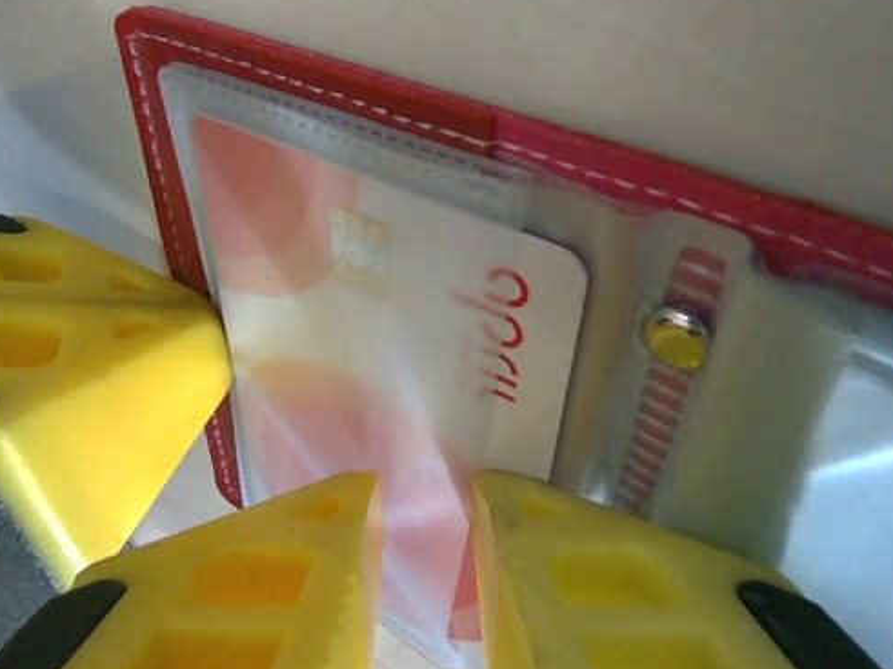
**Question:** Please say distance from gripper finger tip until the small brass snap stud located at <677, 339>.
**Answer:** approximately 4.4 centimeters

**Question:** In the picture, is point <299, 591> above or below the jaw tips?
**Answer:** below

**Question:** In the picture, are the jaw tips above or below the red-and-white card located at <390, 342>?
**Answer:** below

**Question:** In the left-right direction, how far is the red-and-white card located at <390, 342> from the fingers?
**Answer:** left 0.6 centimeters

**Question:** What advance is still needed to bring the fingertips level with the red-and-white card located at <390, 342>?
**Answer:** approximately 0.7 centimeters

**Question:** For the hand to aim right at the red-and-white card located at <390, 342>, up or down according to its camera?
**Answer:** up

